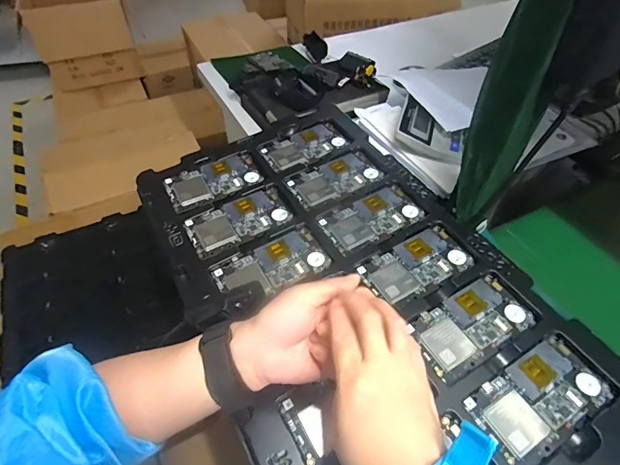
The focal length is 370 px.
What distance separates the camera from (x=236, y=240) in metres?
0.448

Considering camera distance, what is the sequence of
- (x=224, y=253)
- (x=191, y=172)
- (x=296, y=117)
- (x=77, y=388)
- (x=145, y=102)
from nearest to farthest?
(x=77, y=388) < (x=224, y=253) < (x=191, y=172) < (x=296, y=117) < (x=145, y=102)

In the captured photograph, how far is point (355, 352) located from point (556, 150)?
56.1cm

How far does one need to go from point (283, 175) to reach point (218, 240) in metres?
0.135

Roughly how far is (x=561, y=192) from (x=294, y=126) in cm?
48.6

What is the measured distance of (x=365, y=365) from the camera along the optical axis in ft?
0.777

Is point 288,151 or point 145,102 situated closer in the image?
point 288,151

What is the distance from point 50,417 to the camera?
0.878 ft

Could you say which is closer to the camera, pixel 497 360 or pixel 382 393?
pixel 382 393

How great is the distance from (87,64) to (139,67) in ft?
0.640

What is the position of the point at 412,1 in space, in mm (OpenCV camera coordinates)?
(408, -921, 1484)

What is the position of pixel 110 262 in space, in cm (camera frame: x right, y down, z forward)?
(-43.5, 6.6, 81.4)

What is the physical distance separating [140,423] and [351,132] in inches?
17.81

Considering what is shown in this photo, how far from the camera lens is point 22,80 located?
1.897 meters

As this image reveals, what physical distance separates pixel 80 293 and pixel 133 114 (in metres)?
0.947

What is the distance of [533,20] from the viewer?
330mm

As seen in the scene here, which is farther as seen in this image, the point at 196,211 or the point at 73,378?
the point at 196,211

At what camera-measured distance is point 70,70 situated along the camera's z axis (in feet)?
4.811

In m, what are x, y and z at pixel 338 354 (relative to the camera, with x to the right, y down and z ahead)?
(0.019, 0.081, 0.248)

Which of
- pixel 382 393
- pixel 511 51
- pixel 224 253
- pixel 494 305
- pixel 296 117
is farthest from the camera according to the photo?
pixel 296 117

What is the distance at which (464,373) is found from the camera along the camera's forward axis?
35.0 centimetres

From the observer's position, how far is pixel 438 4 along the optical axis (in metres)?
1.509

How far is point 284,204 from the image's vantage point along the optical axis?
1.604ft
